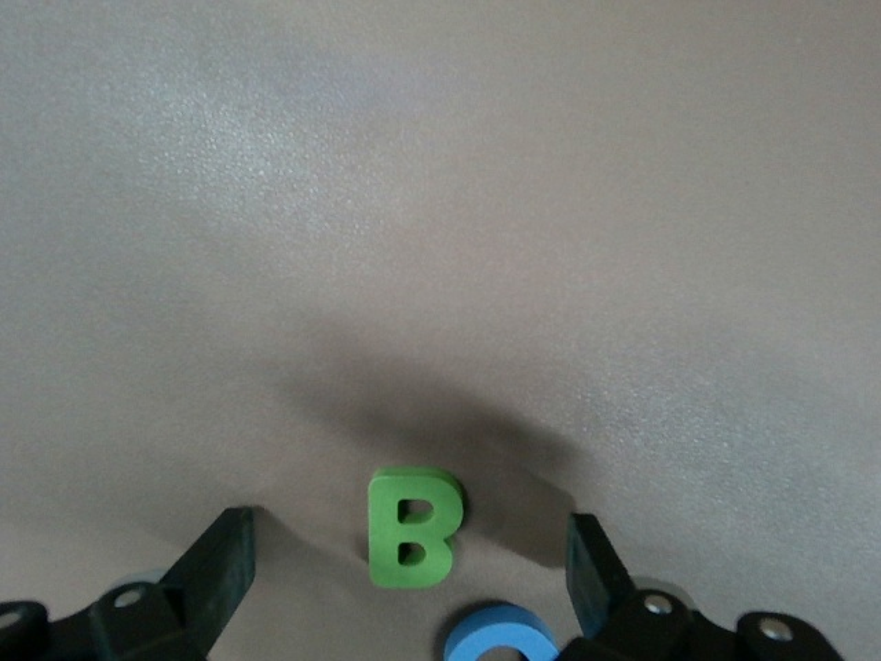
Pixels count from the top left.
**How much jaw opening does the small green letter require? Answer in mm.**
around 23 mm

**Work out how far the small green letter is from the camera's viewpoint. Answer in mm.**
around 146 mm

